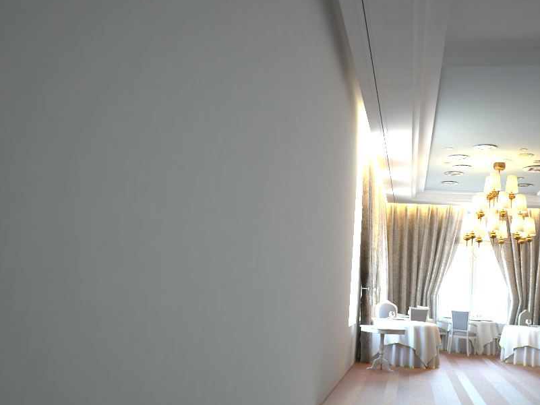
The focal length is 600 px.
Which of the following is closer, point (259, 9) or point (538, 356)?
point (259, 9)

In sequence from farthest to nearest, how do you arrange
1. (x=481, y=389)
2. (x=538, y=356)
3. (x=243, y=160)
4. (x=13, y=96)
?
1. (x=538, y=356)
2. (x=481, y=389)
3. (x=243, y=160)
4. (x=13, y=96)

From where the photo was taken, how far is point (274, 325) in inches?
176

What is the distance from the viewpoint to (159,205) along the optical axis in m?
2.37

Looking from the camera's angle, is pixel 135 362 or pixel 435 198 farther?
pixel 435 198

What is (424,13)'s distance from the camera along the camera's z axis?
5918 mm

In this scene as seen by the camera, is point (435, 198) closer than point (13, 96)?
No

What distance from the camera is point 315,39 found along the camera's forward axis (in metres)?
5.73

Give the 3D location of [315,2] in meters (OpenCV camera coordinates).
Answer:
(0.42, -1.87, 5.65)

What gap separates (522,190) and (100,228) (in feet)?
51.4

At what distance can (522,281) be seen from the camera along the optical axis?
16.8m

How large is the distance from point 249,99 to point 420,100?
548cm

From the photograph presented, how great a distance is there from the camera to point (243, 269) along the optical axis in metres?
3.59

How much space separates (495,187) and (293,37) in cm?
886

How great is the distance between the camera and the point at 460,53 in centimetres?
777

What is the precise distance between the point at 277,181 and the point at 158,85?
215cm

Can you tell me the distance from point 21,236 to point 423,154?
456 inches

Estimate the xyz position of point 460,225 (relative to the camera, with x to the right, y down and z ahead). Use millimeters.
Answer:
(5565, 673, 17548)

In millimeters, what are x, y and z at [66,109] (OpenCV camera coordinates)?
(-584, -267, 1712)

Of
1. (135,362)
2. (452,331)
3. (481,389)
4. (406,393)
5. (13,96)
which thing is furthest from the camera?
(452,331)

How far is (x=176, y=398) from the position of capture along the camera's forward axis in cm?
261

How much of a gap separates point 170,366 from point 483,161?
38.0ft

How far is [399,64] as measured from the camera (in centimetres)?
711
